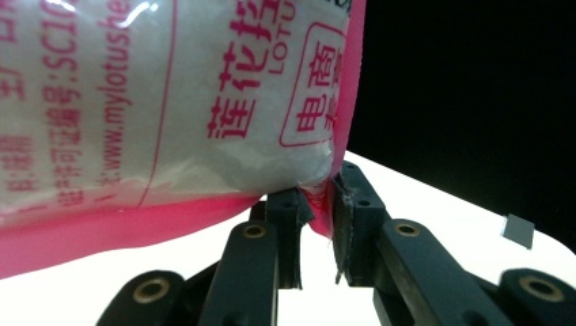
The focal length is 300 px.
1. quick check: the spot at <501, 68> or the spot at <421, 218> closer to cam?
The spot at <421, 218> is closer to the camera.
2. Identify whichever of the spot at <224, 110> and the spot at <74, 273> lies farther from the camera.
The spot at <74, 273> is further away.
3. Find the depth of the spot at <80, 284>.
It's 6.5 in away.
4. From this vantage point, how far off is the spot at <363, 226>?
That's 3.0 in.
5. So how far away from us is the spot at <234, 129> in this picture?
About 2.7 in from the camera.
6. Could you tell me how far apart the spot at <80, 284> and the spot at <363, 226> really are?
Looks like 6.7 in.
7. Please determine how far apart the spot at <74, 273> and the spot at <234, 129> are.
They're about 6.6 in apart.
